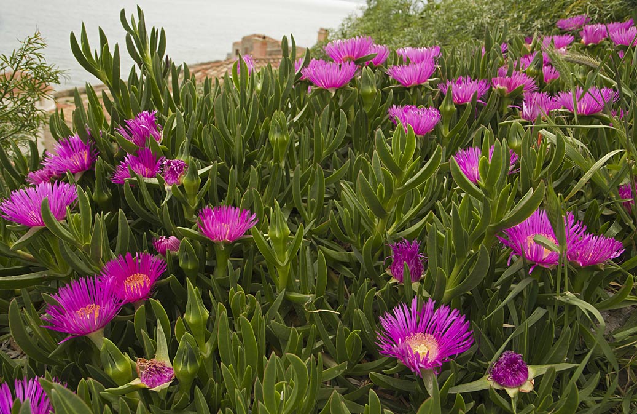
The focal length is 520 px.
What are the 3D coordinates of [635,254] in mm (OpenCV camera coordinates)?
(363, 54, 590)

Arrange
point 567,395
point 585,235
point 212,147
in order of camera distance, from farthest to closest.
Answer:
point 212,147 > point 585,235 > point 567,395

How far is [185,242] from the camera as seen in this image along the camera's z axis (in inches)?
20.1

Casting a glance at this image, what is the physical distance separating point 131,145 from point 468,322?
0.46m

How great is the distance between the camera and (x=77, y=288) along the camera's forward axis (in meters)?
0.48

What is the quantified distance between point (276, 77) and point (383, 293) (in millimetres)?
500

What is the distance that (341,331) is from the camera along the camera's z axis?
1.54ft

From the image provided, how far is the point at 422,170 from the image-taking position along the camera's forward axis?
513 mm

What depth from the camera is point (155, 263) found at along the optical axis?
53cm

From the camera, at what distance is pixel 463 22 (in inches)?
103

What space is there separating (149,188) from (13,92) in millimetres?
641

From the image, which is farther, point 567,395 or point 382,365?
point 382,365

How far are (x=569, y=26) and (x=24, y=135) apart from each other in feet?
4.77

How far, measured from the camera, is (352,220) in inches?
24.6

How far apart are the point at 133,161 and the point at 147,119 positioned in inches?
3.2

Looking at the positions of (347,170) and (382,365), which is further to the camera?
(347,170)

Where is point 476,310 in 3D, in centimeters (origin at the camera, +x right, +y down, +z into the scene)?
(16, 11, 53)

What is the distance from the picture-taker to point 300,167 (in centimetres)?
73

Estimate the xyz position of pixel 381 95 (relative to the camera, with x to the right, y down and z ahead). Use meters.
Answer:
(0.11, -0.20, 0.91)

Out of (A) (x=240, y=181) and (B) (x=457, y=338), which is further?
(A) (x=240, y=181)

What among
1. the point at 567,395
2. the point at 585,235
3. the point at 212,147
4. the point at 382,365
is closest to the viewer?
the point at 567,395

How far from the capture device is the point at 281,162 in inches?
27.4

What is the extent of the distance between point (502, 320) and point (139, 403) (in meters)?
0.33
